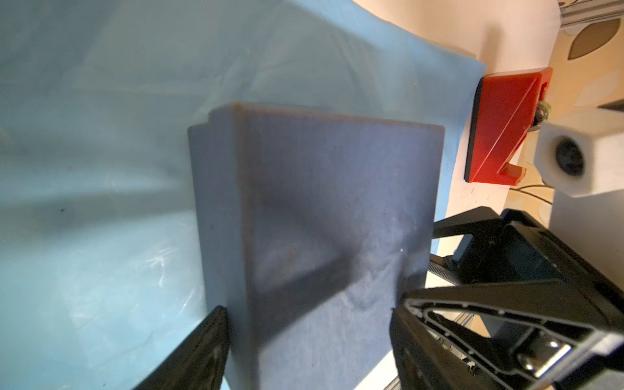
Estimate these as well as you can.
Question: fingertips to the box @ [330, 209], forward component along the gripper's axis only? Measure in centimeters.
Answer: Approximately 1.9 centimeters

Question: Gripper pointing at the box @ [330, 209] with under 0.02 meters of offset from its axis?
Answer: No

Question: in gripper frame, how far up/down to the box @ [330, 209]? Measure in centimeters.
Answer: 4.0 centimeters up

